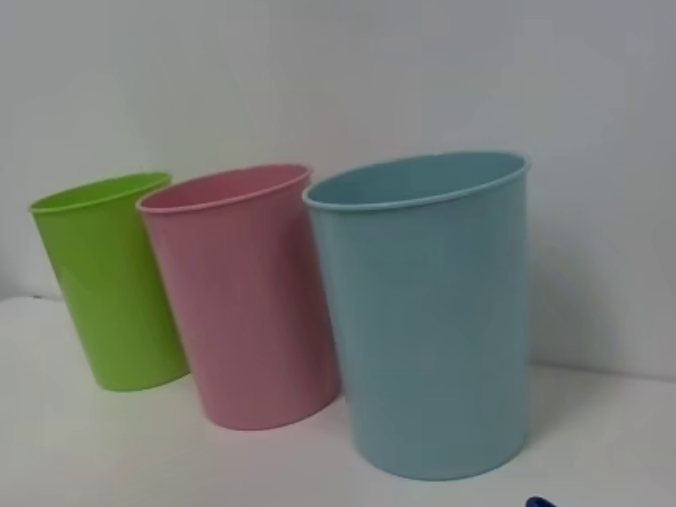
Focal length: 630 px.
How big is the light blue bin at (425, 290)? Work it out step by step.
Actual size ≈ 26.4 cm
Edge pixels: (415, 158), (415, 477)
Size in pixels = 477 - 158 = 319 px
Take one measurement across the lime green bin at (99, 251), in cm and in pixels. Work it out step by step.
Actual size ≈ 26.8 cm
Edge pixels: (97, 181), (139, 388)
Size in pixels = sqrt((139 - 97)^2 + (388 - 181)^2) = 211 px
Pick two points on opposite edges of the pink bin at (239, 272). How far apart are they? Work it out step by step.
Actual size ≈ 26.6 cm
Edge pixels: (219, 174), (282, 425)
Size in pixels = sqrt((282 - 219)^2 + (425 - 174)^2) = 259 px
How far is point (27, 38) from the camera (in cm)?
83.2
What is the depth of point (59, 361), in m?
0.86
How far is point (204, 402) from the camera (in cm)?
63.2
